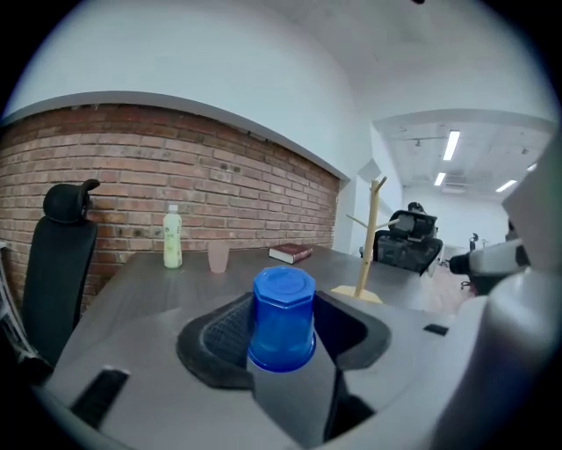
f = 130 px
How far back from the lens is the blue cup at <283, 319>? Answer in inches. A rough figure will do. 3 in
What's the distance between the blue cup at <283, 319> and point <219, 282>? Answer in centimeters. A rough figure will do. 37 cm
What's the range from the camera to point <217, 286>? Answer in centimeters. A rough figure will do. 35 cm
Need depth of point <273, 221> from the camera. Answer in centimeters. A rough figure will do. 87 cm
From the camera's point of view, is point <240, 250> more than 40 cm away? yep
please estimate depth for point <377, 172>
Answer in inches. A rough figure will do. 49 in
